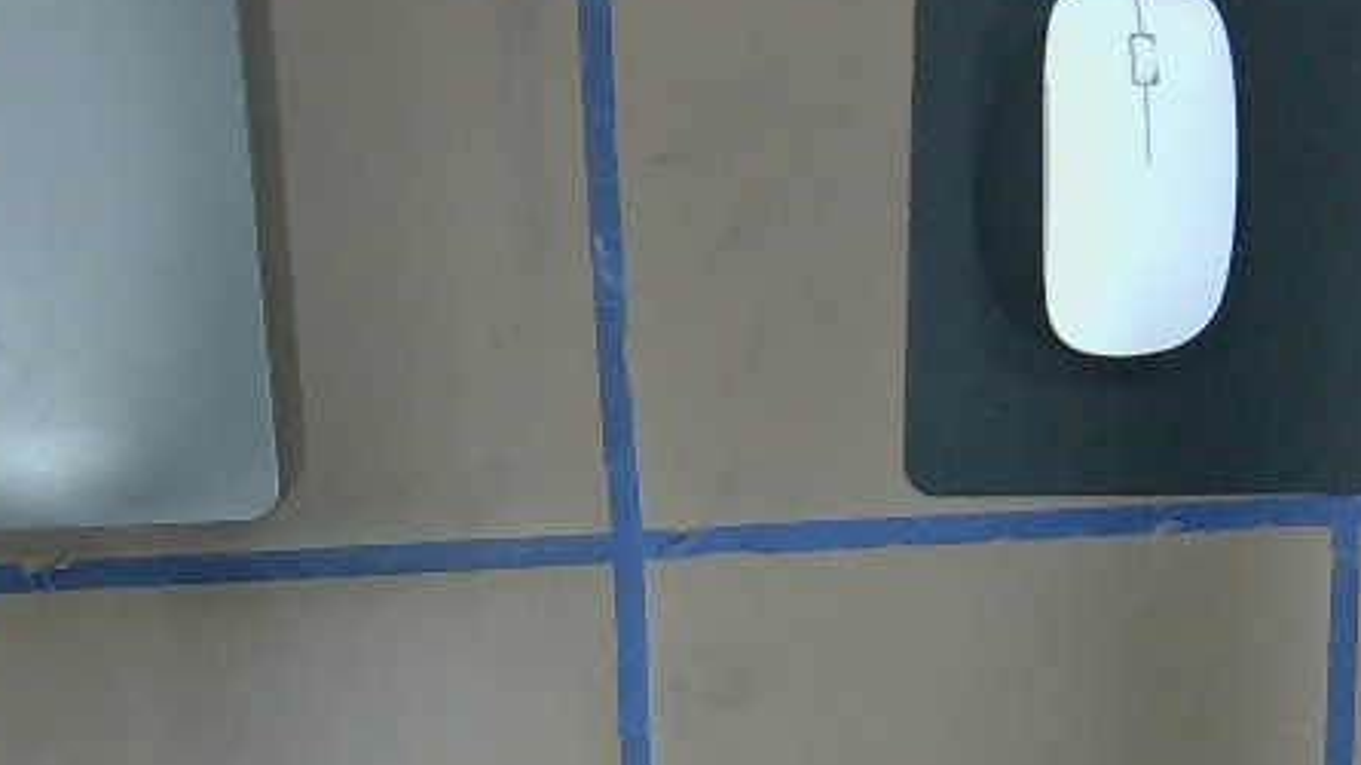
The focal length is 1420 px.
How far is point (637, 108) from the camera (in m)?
0.435
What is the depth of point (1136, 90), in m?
0.421
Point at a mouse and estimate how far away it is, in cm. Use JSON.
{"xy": [1142, 142], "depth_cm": 42.2}
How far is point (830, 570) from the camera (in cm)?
46.2
